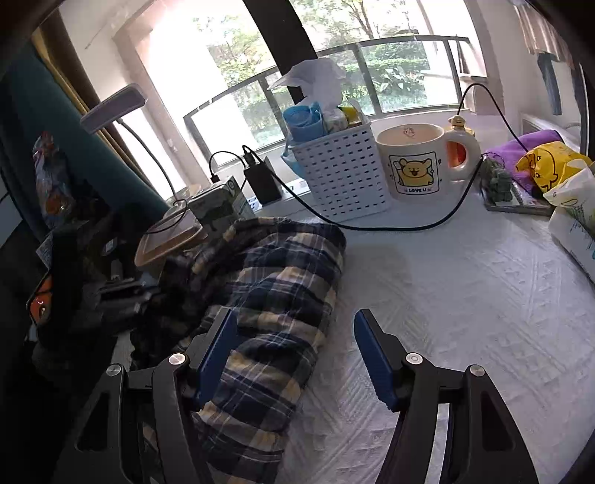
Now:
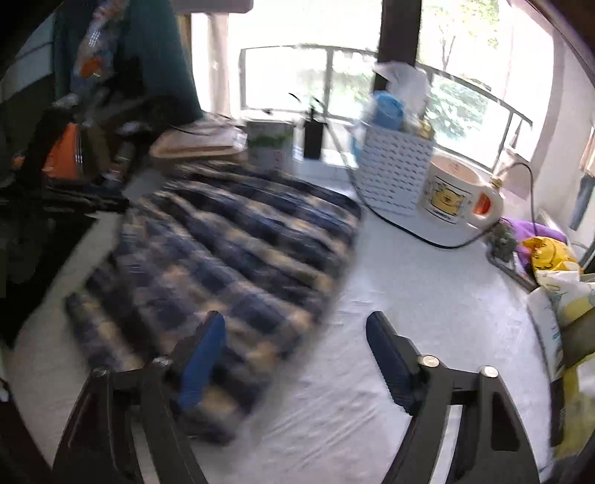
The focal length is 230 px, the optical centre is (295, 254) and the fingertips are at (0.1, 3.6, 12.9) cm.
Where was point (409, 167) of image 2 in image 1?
[358, 163]
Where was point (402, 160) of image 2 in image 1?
[347, 161]
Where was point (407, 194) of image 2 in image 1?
[371, 190]
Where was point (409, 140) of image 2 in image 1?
[340, 137]
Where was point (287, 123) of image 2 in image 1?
[221, 187]
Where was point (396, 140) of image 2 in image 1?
[329, 145]
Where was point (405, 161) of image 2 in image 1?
[349, 160]
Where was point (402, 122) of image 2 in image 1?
[324, 124]
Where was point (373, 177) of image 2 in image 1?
[328, 192]
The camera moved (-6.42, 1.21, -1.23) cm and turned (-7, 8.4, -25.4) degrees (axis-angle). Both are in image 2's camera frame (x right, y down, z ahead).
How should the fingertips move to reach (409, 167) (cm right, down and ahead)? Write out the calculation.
Same point in image 1: (358, 163)
Lens distortion: too large to triangulate
Depth by eye ≈ 25.1 cm
Right of the camera ≈ 14.6 cm
Down from the camera ≈ -11.1 cm
Offset = (right, down, depth) − fingertips = (14.6, -11.1, 25.1) − (0.1, 3.6, 12.9) = (14.5, -14.7, 12.2) cm
Between the fingers? no
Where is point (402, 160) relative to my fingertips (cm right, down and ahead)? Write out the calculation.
Same point in image 1: (347, 161)
Lens distortion: too large to triangulate
Depth by eye ≈ 24.8 cm
Right of the camera ≈ 13.5 cm
Down from the camera ≈ -11.8 cm
Offset = (right, down, depth) − fingertips = (13.5, -11.8, 24.8) − (0.1, 3.6, 12.9) = (13.4, -15.4, 11.9) cm
Between the fingers? no
